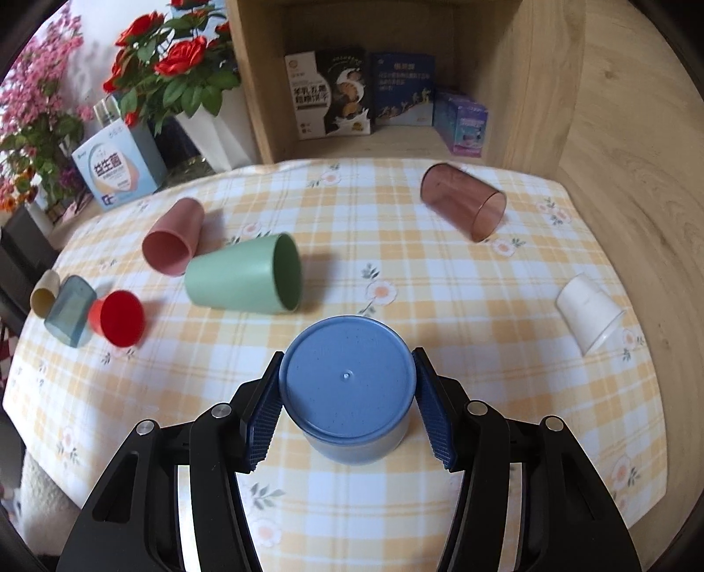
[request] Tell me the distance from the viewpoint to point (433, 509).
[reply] 14.1 cm
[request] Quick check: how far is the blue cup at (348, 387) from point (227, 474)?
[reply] 5.6 cm
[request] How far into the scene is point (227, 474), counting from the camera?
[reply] 5.0 cm
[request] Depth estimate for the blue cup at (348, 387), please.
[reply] 9.6 cm
